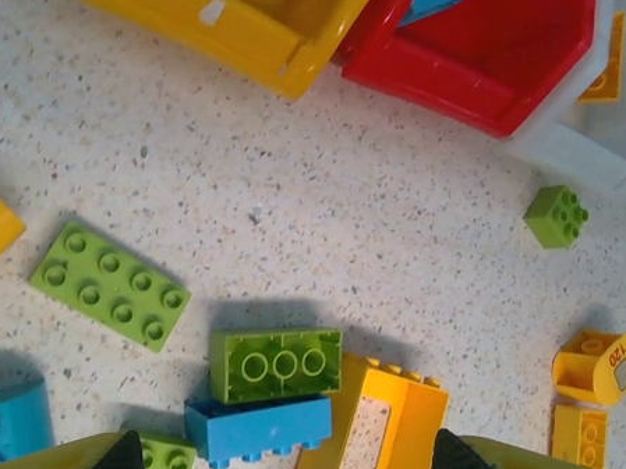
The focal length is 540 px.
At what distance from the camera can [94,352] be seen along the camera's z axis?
9.16 inches

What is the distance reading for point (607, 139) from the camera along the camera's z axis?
16.03 inches

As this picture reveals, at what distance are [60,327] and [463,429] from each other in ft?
0.827

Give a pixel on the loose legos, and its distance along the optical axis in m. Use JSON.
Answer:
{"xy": [275, 365], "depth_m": 0.264}

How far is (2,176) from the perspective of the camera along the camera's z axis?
21.9cm

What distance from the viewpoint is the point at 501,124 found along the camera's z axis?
326 mm

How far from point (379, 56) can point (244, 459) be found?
0.671 ft

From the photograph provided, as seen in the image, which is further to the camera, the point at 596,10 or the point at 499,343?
the point at 499,343

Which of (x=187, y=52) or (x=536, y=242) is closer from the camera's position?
(x=187, y=52)

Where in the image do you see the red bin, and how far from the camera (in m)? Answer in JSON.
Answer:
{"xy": [505, 54], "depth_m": 0.334}

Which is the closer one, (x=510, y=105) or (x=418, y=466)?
(x=418, y=466)

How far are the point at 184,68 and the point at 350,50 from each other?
0.082 m

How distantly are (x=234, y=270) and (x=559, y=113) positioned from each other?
209mm

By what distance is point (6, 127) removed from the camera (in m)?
0.221

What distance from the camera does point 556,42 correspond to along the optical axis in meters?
0.307

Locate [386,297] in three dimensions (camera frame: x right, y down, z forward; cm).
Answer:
(4.3, 3.7, 32.0)

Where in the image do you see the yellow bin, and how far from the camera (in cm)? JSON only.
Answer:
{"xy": [184, 20], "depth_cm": 22.9}

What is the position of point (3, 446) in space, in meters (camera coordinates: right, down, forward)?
(-0.113, 0.077, 0.187)

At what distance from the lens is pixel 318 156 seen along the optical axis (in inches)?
11.84

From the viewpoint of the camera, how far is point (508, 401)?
0.369 metres
